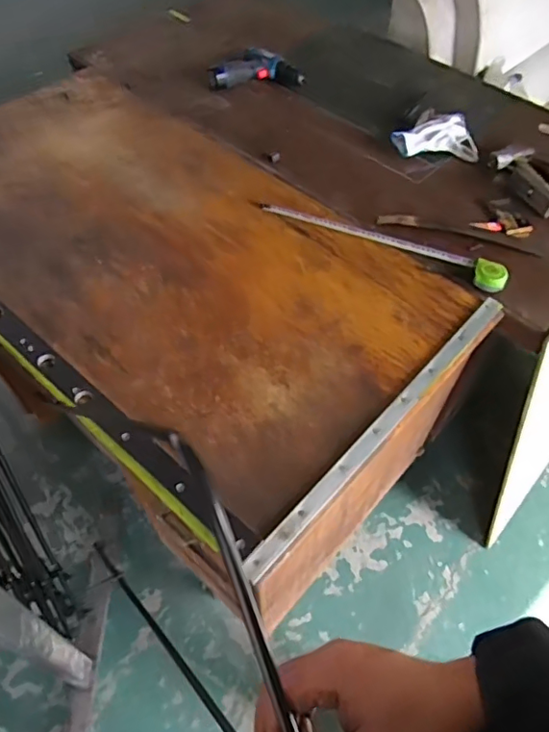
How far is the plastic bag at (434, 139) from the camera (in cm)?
123.1
